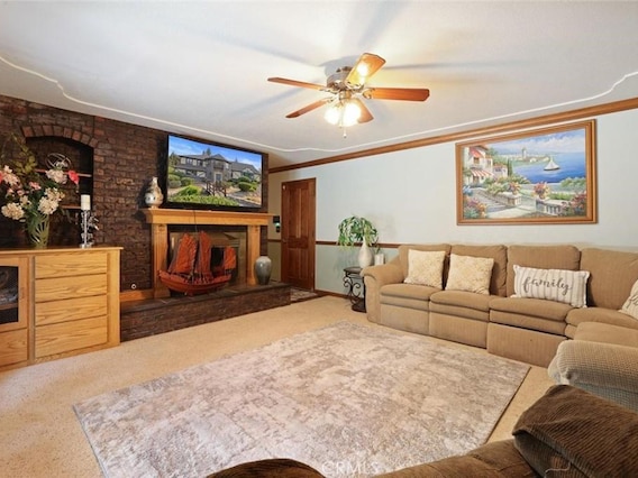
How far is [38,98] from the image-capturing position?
3.04 metres

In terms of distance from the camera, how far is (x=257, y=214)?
196 inches

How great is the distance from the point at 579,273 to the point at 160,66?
4.05 metres

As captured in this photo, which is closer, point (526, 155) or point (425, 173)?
point (526, 155)

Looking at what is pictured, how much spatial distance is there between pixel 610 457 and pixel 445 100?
10.4 ft

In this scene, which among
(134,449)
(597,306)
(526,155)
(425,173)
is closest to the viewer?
(134,449)

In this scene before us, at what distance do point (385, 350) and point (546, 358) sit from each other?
1.34m

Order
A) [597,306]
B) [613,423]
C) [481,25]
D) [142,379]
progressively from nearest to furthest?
1. [613,423]
2. [481,25]
3. [142,379]
4. [597,306]

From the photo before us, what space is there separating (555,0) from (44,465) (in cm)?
363

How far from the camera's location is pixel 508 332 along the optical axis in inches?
115

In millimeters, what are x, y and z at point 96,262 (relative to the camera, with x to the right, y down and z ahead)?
(-2129, 219, 2964)

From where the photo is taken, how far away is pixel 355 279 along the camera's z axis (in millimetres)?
5252

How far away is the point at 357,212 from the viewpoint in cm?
524

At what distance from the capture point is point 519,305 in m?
2.89

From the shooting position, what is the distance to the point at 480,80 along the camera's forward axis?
2.70m

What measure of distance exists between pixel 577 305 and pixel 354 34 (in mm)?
2925

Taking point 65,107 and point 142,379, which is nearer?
point 142,379

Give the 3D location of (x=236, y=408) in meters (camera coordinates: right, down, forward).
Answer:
(-0.53, 1.09, 2.00)

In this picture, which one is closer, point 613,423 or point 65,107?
point 613,423

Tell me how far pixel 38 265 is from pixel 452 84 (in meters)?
3.91

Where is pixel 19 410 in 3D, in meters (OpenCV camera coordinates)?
(-1.91, 1.09, 1.98)

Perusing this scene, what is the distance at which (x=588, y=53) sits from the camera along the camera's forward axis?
229 centimetres

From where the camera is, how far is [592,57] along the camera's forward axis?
2.35m
